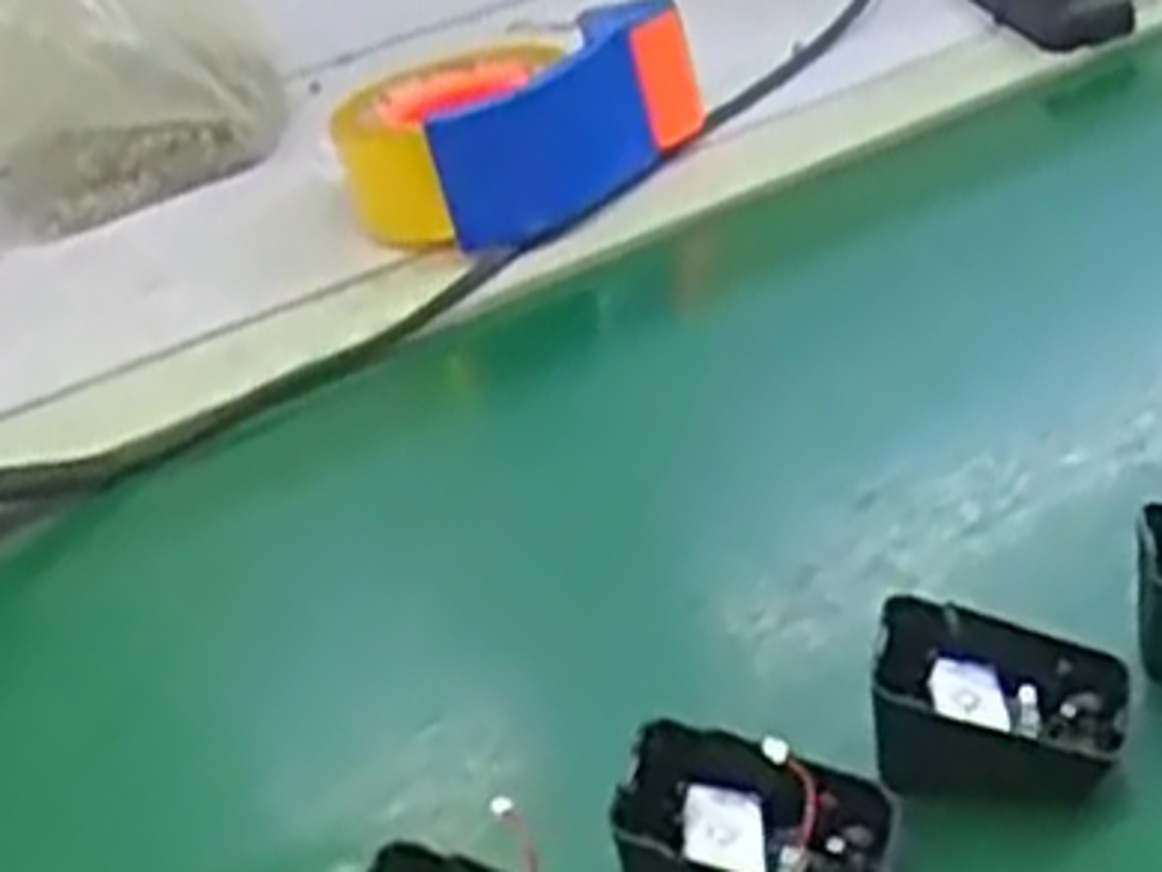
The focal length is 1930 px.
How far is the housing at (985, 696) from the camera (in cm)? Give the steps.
Opposite edges: (870, 693), (1130, 693)
Real size ≈ 7.0 cm
Size in the image = 1130 − 870 = 260 px
Depth = focal length × real size / size in the image = 1930 × 7.0 / 260 = 52.0 cm
